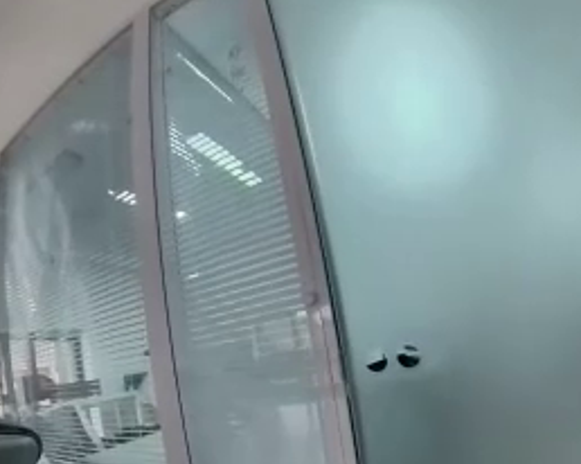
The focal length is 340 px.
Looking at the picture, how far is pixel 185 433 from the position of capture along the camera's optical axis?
68.5 cm

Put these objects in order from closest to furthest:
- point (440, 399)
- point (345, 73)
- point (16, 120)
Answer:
point (440, 399) < point (345, 73) < point (16, 120)

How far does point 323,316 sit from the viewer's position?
24.56 inches

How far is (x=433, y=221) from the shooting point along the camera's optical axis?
604mm

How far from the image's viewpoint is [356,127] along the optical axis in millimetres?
709

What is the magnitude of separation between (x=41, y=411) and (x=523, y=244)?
151.1cm

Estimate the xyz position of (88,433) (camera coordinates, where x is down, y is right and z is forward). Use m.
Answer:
(0.588, -0.630, 0.823)

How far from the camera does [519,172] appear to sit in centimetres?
56.0

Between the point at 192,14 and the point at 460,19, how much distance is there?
0.770 metres

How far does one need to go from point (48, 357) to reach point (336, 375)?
3.327 ft

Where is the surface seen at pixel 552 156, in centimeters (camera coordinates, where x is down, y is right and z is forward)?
(-15.8, 46.7, 54.0)

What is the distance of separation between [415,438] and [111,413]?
0.809m

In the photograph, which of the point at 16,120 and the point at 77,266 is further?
the point at 16,120

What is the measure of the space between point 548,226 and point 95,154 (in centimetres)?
121.4

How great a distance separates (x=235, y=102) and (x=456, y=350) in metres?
0.736

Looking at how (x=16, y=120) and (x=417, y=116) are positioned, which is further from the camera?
(x=16, y=120)

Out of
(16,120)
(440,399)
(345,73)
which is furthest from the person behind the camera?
(16,120)

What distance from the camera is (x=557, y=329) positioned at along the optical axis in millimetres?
470

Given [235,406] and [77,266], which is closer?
[235,406]

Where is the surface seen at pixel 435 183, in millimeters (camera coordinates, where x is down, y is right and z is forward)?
(-97, 268, 618)

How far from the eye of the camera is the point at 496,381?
1.605ft

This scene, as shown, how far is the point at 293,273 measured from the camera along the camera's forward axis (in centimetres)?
67.4

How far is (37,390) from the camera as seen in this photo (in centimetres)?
97.6
